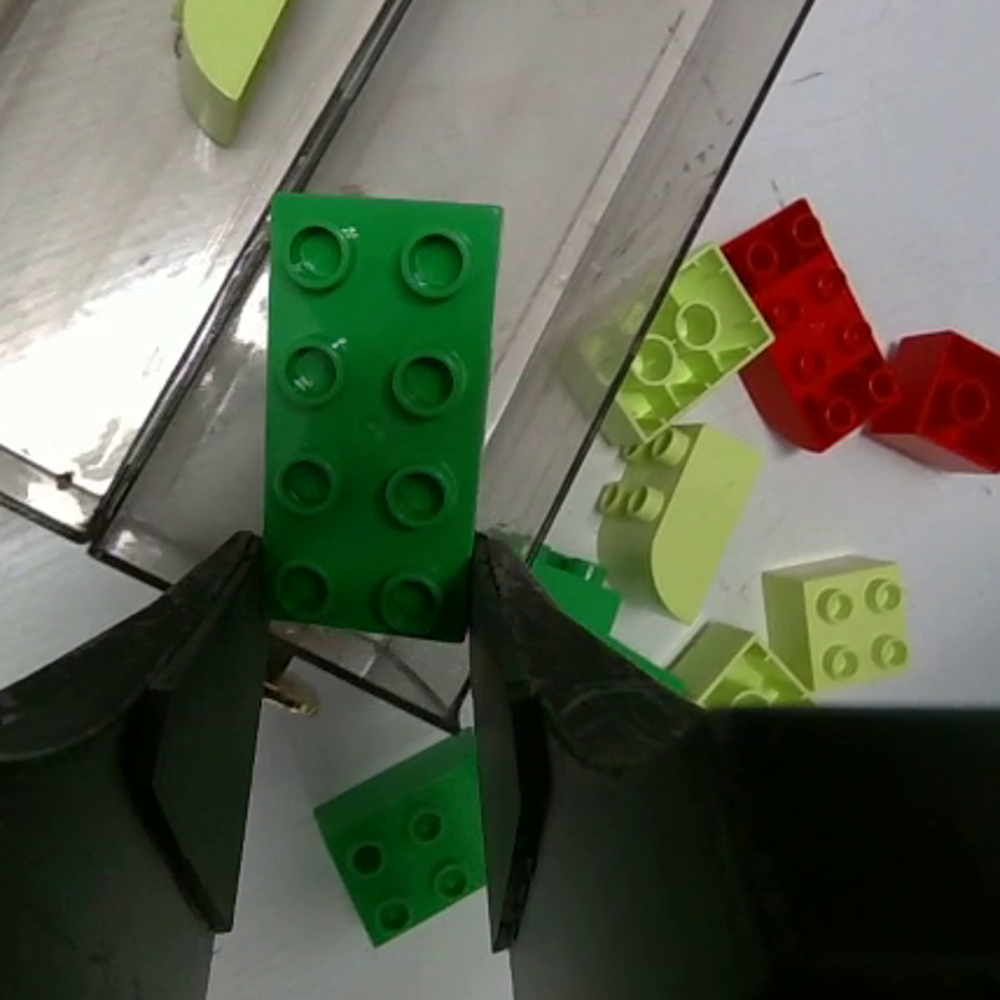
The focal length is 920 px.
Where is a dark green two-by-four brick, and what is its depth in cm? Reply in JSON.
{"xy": [382, 412], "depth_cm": 12.9}
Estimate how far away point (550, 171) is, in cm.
25.2
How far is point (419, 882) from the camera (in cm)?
22.5
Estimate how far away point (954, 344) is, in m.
0.26
